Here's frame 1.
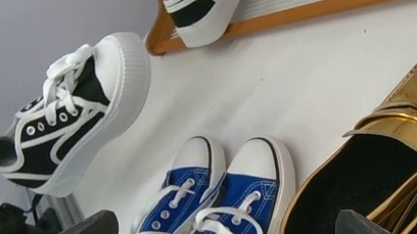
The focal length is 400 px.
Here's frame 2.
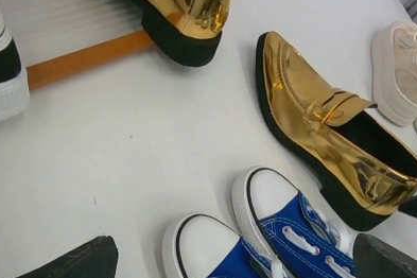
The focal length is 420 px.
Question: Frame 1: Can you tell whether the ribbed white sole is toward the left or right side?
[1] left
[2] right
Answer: [1]

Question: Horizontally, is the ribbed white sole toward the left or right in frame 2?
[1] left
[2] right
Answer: [2]

